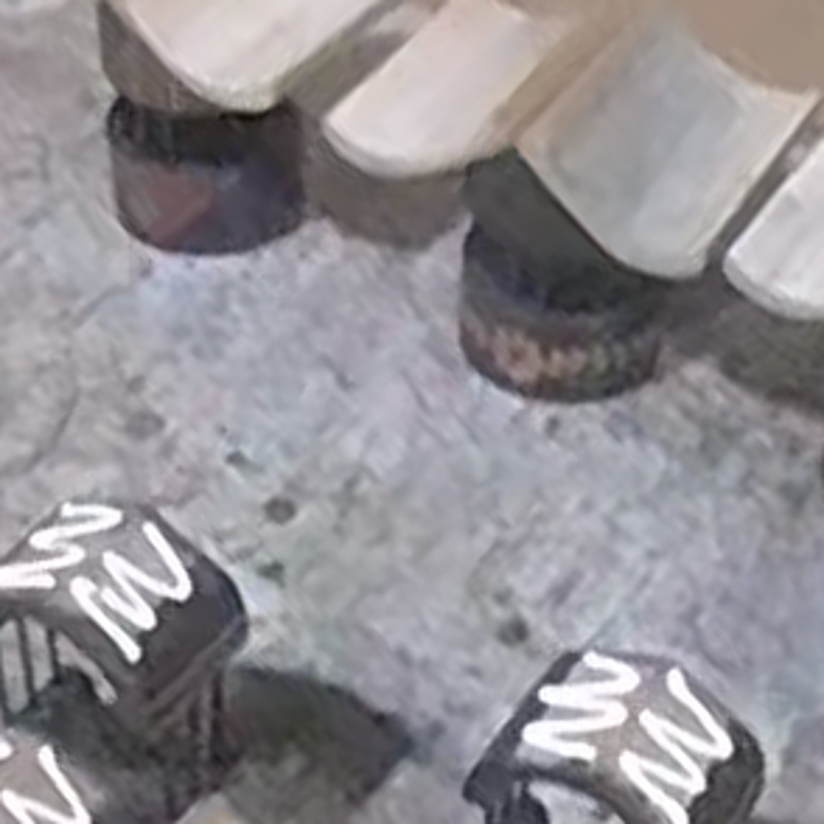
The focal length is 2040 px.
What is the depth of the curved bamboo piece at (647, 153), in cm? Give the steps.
Opposite edges: (715, 54), (589, 236)
Physical span ≈ 8.0 cm
Apparent span = √((715 - 589)² + (236 - 54)²) = 221 px
Distance from the camera = focal length × physical span / apparent span = 2040 × 8.0 / 221 = 73.8 cm
